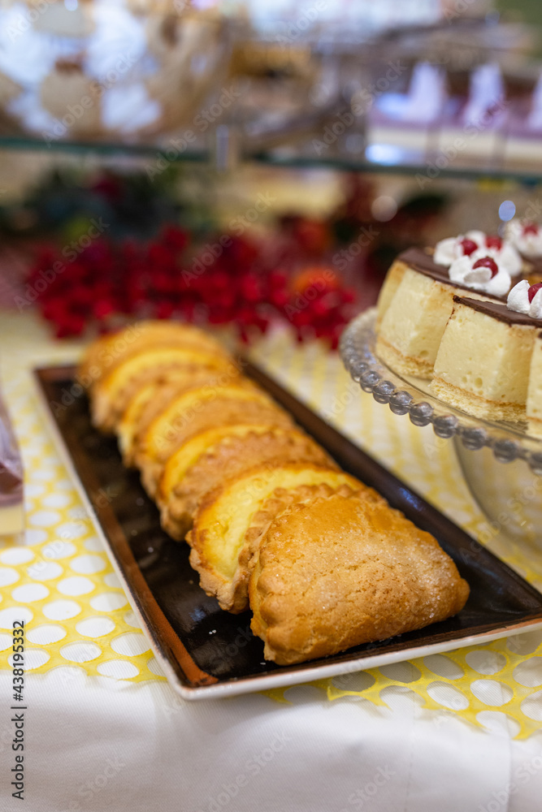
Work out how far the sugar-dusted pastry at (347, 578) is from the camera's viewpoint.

around 53.6 cm

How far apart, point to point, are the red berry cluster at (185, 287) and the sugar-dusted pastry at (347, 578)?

around 47.6 cm

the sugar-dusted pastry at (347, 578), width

around 10.7 cm

